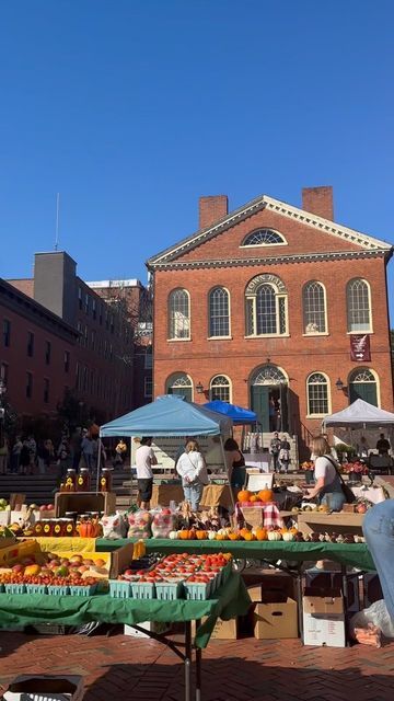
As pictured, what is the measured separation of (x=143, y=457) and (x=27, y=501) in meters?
7.92

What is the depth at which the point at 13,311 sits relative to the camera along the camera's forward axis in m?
37.0

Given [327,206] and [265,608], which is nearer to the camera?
[265,608]

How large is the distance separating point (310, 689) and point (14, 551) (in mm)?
2809

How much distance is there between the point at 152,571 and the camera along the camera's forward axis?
4.21 meters

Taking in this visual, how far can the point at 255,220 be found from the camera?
29922 mm

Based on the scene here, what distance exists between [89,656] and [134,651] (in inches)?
17.6

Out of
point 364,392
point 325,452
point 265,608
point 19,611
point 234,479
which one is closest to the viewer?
point 19,611

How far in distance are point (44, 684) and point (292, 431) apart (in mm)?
24105

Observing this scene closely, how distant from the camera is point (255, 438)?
2430cm

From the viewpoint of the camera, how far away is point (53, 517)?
846cm

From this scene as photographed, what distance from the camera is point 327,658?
553 cm

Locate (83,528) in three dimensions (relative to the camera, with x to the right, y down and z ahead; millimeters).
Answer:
(-1315, 2064, 6793)

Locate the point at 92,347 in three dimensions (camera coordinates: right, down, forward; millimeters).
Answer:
(-9498, -249, 53188)

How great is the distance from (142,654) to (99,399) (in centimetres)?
4982

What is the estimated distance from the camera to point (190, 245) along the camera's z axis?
30.1 metres

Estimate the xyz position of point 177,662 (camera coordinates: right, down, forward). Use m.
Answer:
(-0.18, 2.88, 5.42)

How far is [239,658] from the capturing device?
5.55 m

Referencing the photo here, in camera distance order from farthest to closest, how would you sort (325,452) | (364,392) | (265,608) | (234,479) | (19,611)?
1. (364,392)
2. (234,479)
3. (325,452)
4. (265,608)
5. (19,611)

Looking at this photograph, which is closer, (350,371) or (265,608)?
(265,608)

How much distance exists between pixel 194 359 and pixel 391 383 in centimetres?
941

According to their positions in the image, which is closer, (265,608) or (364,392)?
(265,608)

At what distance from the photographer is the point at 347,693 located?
4.67m
